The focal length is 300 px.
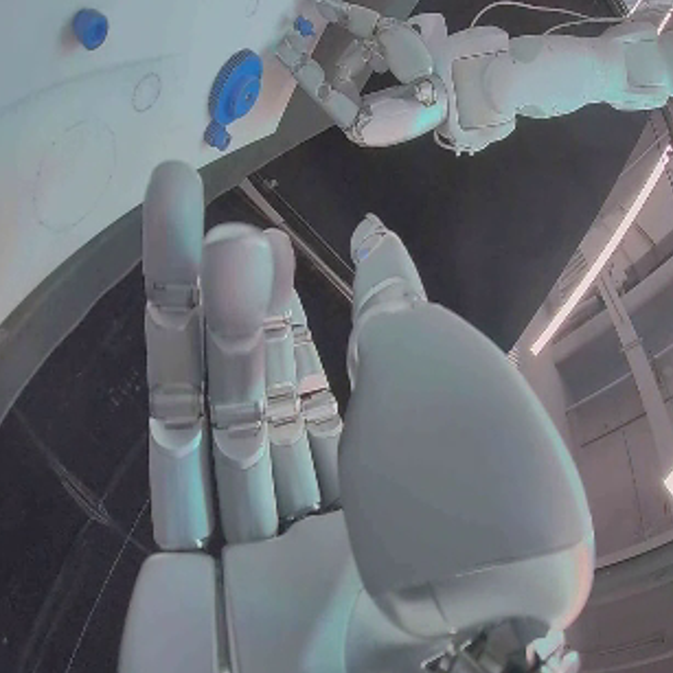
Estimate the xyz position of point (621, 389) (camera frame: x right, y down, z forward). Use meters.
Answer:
(2.344, 0.369, 1.703)

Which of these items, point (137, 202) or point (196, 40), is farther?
point (137, 202)

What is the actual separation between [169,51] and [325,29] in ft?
0.801

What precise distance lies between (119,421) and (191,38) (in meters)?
0.729

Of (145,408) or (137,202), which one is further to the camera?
(145,408)

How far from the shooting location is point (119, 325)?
2.259ft

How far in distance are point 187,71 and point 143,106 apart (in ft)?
0.135

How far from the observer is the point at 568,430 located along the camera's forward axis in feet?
7.166

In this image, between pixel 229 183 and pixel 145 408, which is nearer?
pixel 229 183

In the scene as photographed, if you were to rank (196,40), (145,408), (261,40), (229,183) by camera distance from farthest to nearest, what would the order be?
(145,408), (229,183), (261,40), (196,40)

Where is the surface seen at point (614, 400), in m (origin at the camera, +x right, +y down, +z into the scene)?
(2.323, 0.450, 1.755)

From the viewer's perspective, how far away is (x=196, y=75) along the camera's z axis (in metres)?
0.186

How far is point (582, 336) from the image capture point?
2.257 metres

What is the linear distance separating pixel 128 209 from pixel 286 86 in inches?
9.28

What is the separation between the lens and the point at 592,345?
2149mm

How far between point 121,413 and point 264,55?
71.9 cm

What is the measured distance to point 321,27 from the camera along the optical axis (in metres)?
0.287

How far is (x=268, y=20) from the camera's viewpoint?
8.09 inches

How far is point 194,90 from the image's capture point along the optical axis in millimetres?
197

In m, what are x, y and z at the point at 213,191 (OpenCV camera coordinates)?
(-0.167, -0.152, 0.362)

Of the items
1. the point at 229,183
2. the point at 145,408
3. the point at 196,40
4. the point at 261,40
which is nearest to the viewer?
the point at 196,40

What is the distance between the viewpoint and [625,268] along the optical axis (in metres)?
2.057

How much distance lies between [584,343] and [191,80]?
3255mm
